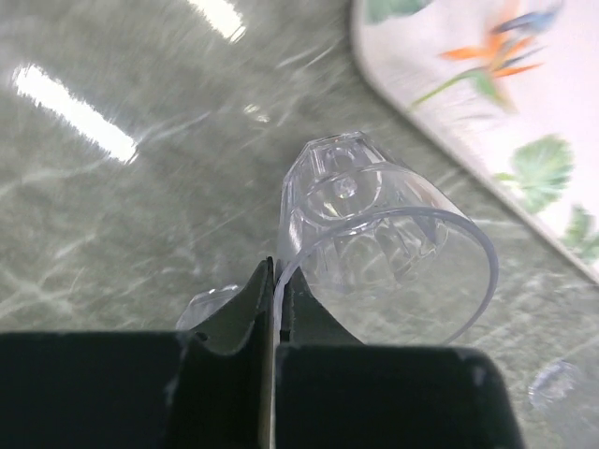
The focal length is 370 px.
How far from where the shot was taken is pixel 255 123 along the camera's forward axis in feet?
0.715

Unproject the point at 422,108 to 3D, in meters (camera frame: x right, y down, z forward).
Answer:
(0.081, -0.077, 0.238)

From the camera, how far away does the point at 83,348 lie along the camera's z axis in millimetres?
32

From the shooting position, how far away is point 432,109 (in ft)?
0.788

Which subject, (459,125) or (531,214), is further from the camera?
(531,214)

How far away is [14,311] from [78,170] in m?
0.101

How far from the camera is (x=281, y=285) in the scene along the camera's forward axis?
116 millimetres

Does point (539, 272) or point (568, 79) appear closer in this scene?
point (568, 79)

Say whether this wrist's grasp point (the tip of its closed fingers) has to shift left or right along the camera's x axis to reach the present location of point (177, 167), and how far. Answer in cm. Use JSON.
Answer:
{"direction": "left", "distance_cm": 6.5}

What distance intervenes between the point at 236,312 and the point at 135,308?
0.603 feet

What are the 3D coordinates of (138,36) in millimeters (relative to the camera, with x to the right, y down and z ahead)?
(-81, -97, 184)

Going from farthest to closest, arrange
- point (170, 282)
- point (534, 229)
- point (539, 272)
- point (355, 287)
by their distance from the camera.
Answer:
point (539, 272)
point (534, 229)
point (355, 287)
point (170, 282)

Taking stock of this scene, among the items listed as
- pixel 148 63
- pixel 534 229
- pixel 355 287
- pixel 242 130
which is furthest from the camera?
pixel 534 229

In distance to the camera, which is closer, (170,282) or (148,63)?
(148,63)

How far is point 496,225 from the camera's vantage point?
306 millimetres

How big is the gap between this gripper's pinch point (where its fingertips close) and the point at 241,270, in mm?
113

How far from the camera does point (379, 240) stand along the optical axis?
0.888ft

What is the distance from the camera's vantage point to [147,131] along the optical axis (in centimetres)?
20.3

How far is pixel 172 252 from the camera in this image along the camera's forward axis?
9.31 inches

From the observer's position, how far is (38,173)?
0.197 m

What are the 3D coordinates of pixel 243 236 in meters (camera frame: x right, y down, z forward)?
(-0.036, 0.006, 0.246)

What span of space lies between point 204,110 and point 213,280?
113mm

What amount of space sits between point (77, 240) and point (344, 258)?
0.175 meters

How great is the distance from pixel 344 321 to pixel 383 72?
0.190 m

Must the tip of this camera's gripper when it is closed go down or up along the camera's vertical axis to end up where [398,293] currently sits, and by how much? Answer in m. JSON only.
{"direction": "down", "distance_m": 0.038}

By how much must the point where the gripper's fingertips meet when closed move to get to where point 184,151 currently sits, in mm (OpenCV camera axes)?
(-60, -62, 64)

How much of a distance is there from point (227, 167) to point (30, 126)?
0.103 meters
